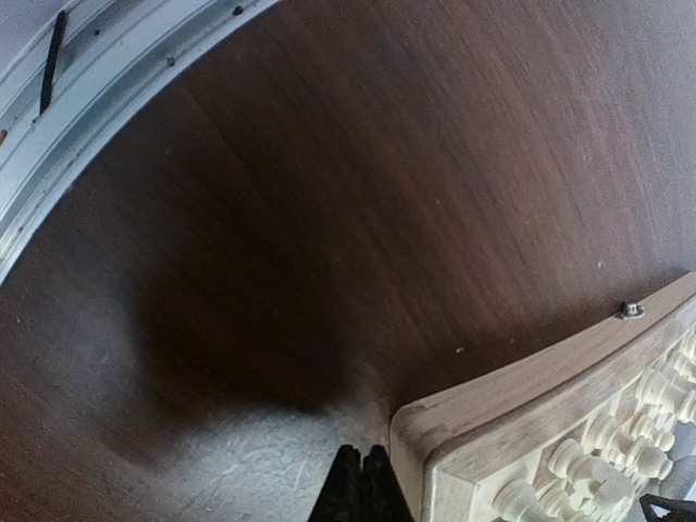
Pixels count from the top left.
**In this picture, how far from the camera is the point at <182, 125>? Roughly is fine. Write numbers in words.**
Seven centimetres.

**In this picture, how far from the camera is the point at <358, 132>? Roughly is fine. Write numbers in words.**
Nine centimetres.

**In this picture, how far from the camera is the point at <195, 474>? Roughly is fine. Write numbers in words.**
Nine centimetres.

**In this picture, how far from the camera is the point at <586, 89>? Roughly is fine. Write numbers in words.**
Twelve centimetres.

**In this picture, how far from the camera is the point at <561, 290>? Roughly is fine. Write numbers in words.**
Thirteen centimetres.

